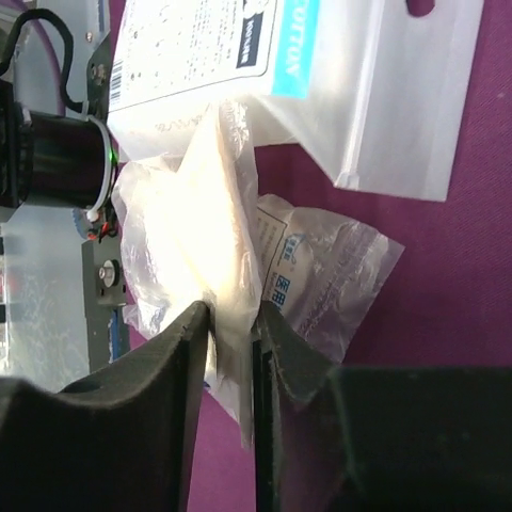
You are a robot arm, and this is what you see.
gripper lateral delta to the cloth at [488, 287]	72 mm to the right
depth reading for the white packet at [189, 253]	141 mm
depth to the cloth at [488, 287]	112 mm
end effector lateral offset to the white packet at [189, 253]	12 mm to the left
